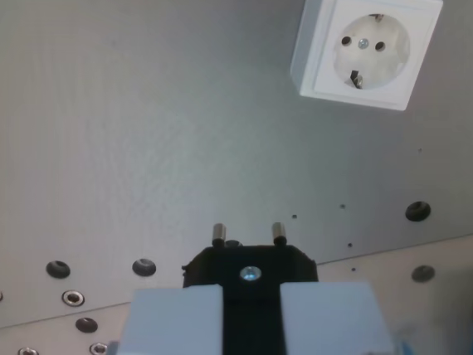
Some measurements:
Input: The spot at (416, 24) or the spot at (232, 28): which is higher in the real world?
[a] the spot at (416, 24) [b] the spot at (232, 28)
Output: a
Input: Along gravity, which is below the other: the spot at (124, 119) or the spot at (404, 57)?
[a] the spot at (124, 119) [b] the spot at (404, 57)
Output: a
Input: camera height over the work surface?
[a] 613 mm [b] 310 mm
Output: b
